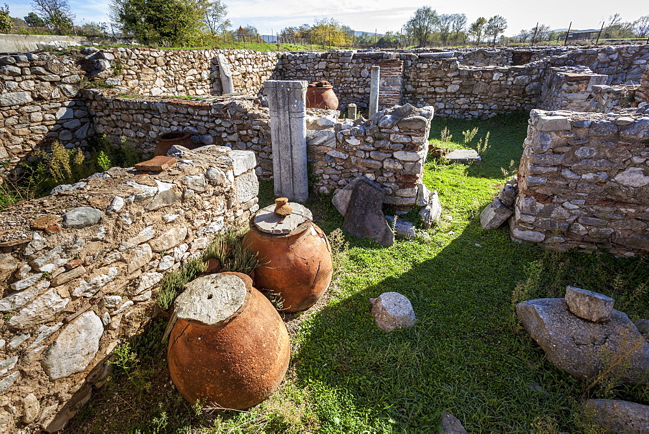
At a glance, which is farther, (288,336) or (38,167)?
(38,167)

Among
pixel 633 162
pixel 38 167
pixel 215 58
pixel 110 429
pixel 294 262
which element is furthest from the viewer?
pixel 215 58

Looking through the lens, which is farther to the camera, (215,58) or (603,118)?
(215,58)

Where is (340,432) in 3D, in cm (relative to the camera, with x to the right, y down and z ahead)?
(12, 166, 239)

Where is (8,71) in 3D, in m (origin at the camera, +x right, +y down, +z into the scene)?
(-6.07, -2.79, 5.96)

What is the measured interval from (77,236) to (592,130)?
5.35 m

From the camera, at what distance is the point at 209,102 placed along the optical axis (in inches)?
234

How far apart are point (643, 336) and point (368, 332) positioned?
242cm

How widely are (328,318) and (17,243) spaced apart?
2.58 meters

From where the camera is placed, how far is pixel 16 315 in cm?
190

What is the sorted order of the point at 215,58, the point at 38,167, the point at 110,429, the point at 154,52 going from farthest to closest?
the point at 215,58
the point at 154,52
the point at 38,167
the point at 110,429

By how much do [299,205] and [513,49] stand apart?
1258 centimetres

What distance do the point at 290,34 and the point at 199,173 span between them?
92.3ft

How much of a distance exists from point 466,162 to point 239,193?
213 inches

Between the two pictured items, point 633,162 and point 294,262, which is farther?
point 633,162

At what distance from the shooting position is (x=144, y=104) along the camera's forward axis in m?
6.40

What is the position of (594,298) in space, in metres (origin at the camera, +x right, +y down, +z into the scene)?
(2.40, 0.72, 2.75)

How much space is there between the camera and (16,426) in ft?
6.49

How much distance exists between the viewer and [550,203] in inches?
164

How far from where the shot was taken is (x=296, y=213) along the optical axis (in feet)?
11.1

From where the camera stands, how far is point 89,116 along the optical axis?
7.30 metres

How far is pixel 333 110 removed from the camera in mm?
7328

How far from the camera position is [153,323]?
2.75 metres
